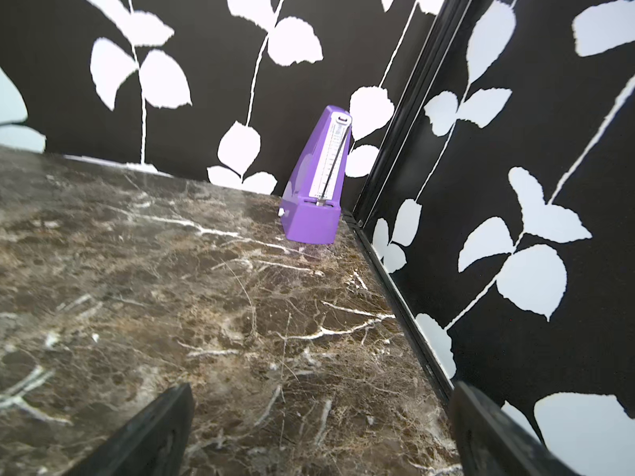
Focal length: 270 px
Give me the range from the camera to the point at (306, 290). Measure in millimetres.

about 382 mm

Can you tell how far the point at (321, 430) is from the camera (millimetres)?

about 248 mm

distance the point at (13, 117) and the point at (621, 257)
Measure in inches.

about 30.7 in

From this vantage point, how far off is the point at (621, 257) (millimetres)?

about 243 mm

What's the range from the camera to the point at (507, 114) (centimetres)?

about 36.0 cm

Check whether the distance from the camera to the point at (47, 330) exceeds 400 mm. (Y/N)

N

